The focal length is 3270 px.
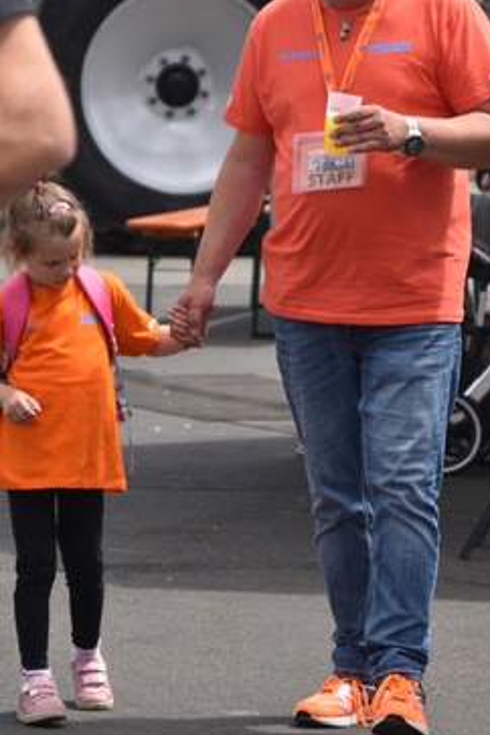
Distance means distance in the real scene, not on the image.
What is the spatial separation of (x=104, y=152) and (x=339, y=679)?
446 inches

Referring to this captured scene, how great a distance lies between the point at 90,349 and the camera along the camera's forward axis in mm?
7481

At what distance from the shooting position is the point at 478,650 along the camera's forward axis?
27.6 feet

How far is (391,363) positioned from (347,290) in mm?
192

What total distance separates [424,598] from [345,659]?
320 mm

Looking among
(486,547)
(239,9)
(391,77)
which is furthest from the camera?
(239,9)

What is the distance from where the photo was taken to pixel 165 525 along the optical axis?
10.4 meters

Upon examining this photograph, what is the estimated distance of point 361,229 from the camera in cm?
726

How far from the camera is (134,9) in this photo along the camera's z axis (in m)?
18.8

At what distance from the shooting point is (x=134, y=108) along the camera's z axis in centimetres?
1892

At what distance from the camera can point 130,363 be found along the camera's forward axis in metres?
15.1

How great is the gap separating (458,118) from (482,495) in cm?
421

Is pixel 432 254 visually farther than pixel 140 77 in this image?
No

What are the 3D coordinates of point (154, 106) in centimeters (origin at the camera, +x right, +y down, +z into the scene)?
(-52, -152, 1900)

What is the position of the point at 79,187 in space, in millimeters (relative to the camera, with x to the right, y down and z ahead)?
(-933, -1019, 18489)

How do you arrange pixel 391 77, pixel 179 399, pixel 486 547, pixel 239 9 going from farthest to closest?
pixel 239 9 > pixel 179 399 > pixel 486 547 > pixel 391 77

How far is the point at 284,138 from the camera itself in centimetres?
738

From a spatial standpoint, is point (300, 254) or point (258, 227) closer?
point (300, 254)

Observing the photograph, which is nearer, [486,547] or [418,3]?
[418,3]

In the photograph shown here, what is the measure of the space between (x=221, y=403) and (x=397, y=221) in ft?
21.0

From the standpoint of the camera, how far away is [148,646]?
330 inches

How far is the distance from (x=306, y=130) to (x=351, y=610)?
112 cm

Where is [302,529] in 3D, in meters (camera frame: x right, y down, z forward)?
(0.18, 0.51, 10.43)
